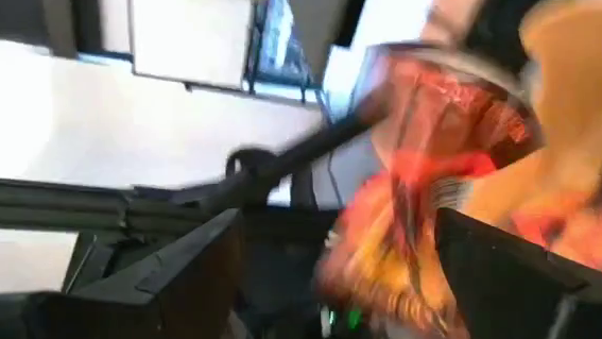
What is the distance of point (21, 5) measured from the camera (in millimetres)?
2388

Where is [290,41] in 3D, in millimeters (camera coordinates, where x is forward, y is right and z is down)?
(2780, -84, -1035)

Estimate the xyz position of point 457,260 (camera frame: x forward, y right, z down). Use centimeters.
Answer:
(9.2, 4.2, 2.5)

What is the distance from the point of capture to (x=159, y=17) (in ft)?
7.972

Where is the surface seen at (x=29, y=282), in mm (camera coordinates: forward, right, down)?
(2242, -1733, 717)

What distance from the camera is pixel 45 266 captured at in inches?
86.75

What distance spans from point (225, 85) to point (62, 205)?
8.817ft

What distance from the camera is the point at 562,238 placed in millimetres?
221

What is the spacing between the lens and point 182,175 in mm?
3042

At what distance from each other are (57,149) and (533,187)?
3.363 meters

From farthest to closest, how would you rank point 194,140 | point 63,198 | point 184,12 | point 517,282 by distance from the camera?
1. point 194,140
2. point 184,12
3. point 63,198
4. point 517,282

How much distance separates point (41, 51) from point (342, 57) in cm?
279.4

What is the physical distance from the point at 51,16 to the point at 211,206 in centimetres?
292.2

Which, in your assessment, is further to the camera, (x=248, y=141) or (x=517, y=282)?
(x=248, y=141)

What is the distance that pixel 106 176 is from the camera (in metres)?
2.968

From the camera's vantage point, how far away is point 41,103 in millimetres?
2669

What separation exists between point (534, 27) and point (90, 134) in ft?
10.494

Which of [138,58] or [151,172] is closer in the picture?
[138,58]

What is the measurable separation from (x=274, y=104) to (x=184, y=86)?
73.9cm

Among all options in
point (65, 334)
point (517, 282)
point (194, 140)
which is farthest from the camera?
point (194, 140)

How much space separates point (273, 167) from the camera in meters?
0.296

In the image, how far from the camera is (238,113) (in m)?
2.905
